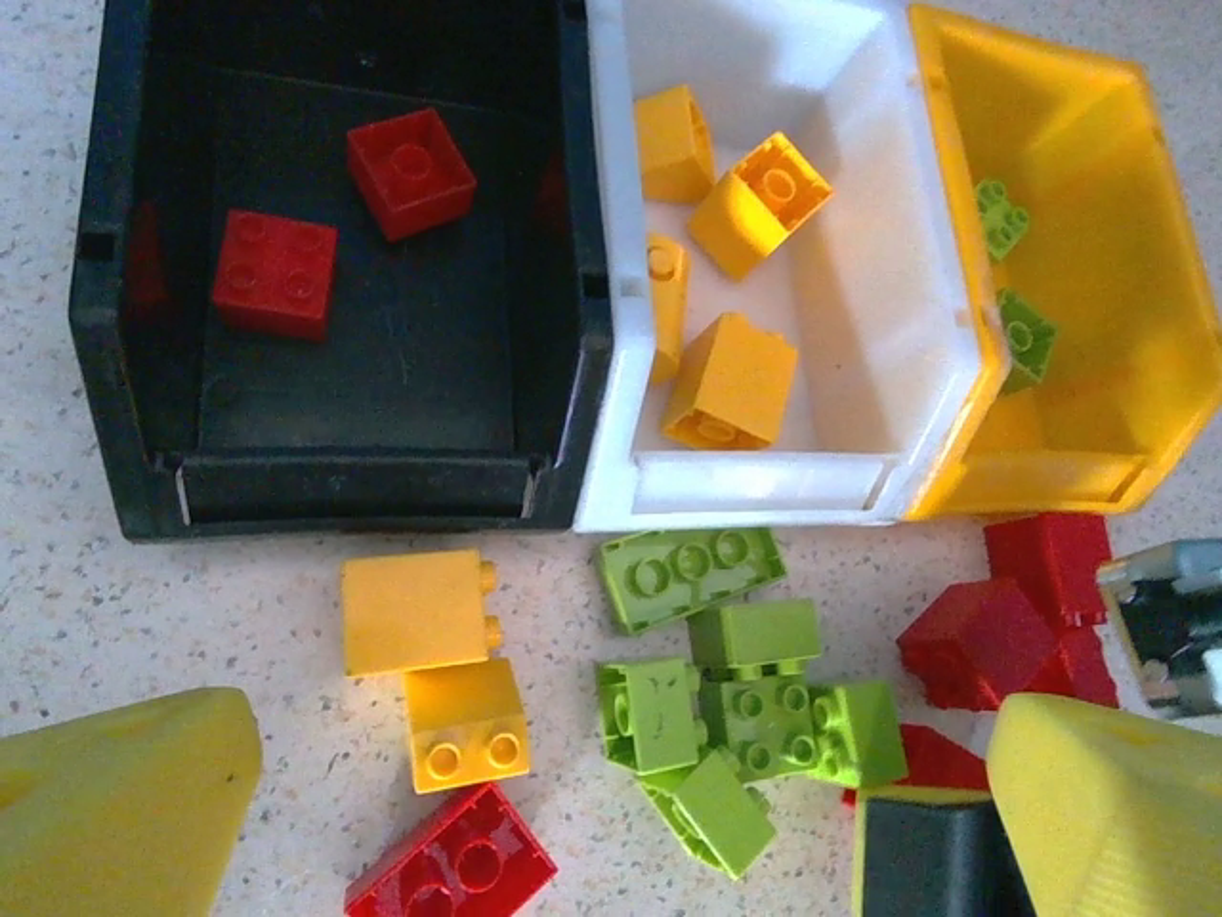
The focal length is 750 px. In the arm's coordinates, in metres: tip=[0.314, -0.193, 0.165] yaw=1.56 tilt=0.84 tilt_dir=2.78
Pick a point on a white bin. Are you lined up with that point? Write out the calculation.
White bin: pixel (625, 363)
Going straight down, the gripper lands at: (463, 705)
Gap right in the image ≈ 0.028 m
Gap up in the image ≈ 0.086 m
Image right, in the arm's axes = (cos(yaw), sin(yaw)) = (cos(1.56), sin(1.56)) = (0.011, 1.000)
Image up, in the arm's axes = (-sin(yaw), cos(yaw)) = (-1.000, 0.011)
Move = gap right × image right + gap up × image up = 0.028 × (0.011, 1.000) + 0.086 × (-1.000, 0.011) = (-0.086, 0.029) m
Goal = tip + move = (0.314, -0.193) + (-0.086, 0.029) = (0.228, -0.164) m
Distance to move = √((-0.086)² + 0.029²) = 0.091 m
Lined up (within 0.02 m)? 0.091 ≥ 0.02, so no
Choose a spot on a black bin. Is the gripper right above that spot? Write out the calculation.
Black bin: pixel (115, 287)
Going straight down, the gripper lands at: (463, 705)
Gap right in the image ≈ -0.088 m
Gap up in the image ≈ 0.085 m
Image right, in the arm's axes = (cos(yaw), sin(yaw)) = (cos(1.56), sin(1.56)) = (0.011, 1.000)
Image up, in the arm's axes = (-sin(yaw), cos(yaw)) = (-1.000, 0.011)
Move = gap right × image right + gap up × image up = -0.088 × (0.011, 1.000) + 0.085 × (-1.000, 0.011) = (-0.086, -0.087) m
Goal = tip + move = (0.314, -0.193) + (-0.086, -0.087) = (0.228, -0.280) m
Distance to move = √((-0.086)² + (-0.087)²) = 0.122 m
Lined up (within 0.02 m)? 0.122 ≥ 0.02, so no
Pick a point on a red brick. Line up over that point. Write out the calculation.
Red brick: pixel (451, 870)
Going straight down, the gripper lands at: (463, 705)
Gap right in the image ≈ 0.000 m
Gap up in the image ≈ -0.043 m
Image right, in the arm's axes = (cos(yaw), sin(yaw)) = (cos(1.56), sin(1.56)) = (0.011, 1.000)
Image up, in the arm's axes = (-sin(yaw), cos(yaw)) = (-1.000, 0.011)
Move = gap right × image right + gap up × image up = 0.000 × (0.011, 1.000) + (-0.043) × (-1.000, 0.011) = (0.043, 0.000) m
Goal = tip + move = (0.314, -0.193) + (0.043, 0.000) = (0.357, -0.193) m
Distance to move = √(0.043² + 0.000²) = 0.043 m
Lined up to begin with (within 0.02 m)? 0.043 ≥ 0.02, so no
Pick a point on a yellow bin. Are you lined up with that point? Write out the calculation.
Yellow bin: pixel (1146, 230)
Going straight down, the gripper lands at: (463, 705)
Gap right in the image ≈ 0.251 m
Gap up in the image ≈ 0.181 m
Image right, in the arm's axes = (cos(yaw), sin(yaw)) = (cos(1.56), sin(1.56)) = (0.011, 1.000)
Image up, in the arm's axes = (-sin(yaw), cos(yaw)) = (-1.000, 0.011)
Move = gap right × image right + gap up × image up = 0.251 × (0.011, 1.000) + 0.181 × (-1.000, 0.011) = (-0.178, 0.253) m
Goal = tip + move = (0.314, -0.193) + (-0.178, 0.253) = (0.136, 0.060) m
Distance to move = √((-0.178)² + 0.253²) = 0.309 m
Lined up (within 0.02 m)? 0.309 ≥ 0.02, so no
